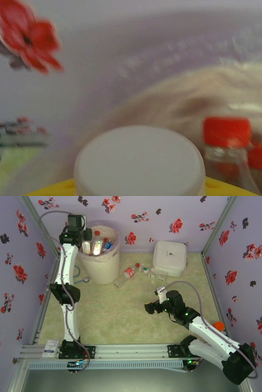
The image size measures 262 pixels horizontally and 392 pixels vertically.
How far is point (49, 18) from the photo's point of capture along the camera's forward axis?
0.234m

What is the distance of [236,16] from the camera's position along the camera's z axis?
0.739 ft

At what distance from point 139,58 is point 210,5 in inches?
4.01

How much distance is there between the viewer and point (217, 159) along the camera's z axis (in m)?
0.140

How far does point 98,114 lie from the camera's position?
39.9cm

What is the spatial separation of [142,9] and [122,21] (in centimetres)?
2.7

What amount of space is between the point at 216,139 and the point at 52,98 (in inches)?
11.42

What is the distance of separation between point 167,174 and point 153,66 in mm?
241

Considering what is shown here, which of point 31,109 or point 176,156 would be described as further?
point 31,109

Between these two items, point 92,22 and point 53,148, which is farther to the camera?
point 53,148

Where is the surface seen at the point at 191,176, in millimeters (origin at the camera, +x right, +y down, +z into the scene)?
(17, 22, 59)

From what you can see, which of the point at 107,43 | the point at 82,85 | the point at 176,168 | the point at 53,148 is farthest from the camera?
the point at 53,148

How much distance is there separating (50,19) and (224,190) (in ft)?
0.761

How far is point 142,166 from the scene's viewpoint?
0.206ft

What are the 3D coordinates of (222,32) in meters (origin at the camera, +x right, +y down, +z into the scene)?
(0.103, -0.075, 0.243)

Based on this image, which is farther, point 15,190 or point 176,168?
point 15,190

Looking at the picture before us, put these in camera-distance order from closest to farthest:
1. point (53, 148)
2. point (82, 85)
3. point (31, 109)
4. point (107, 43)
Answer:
point (107, 43), point (82, 85), point (31, 109), point (53, 148)

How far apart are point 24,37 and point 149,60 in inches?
5.96

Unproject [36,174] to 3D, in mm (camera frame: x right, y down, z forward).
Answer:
(-178, 145, 407)

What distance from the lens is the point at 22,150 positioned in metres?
0.437

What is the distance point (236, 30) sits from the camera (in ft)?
0.788

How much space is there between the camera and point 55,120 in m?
0.424

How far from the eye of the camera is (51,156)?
427mm
